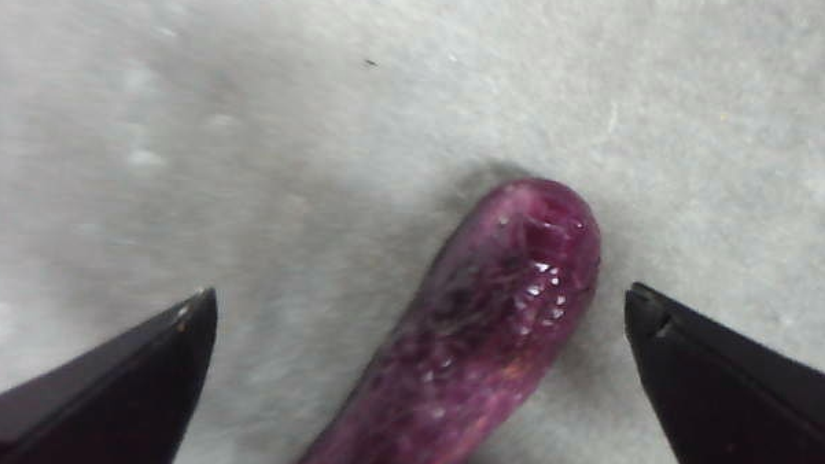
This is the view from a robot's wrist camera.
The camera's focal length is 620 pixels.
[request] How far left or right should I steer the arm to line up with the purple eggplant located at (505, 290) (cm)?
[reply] That's 2.0cm right.
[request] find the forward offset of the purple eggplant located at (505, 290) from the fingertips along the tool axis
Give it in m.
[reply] 0.032m ahead.
